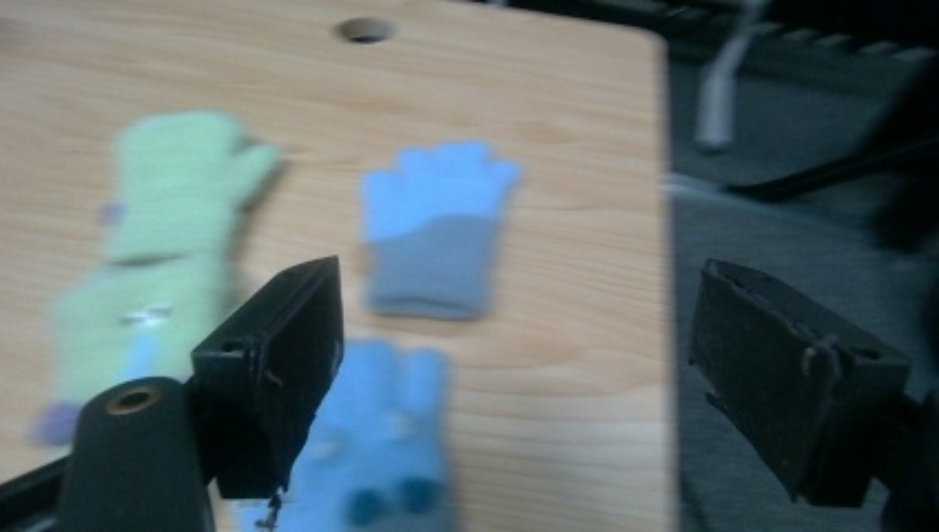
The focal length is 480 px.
Q: For a viewer looking at a mirror reflection of this photo, which item sits on the right-hand side, the top green glove at pixel (x=193, y=171) or the blue glove at pixel (x=435, y=200)?
A: The top green glove
Q: To set a block down between the blue glove at pixel (x=435, y=200) and the top green glove at pixel (x=193, y=171) in the image, which side of the blue glove at pixel (x=435, y=200) should it go on, right or left?
A: Left
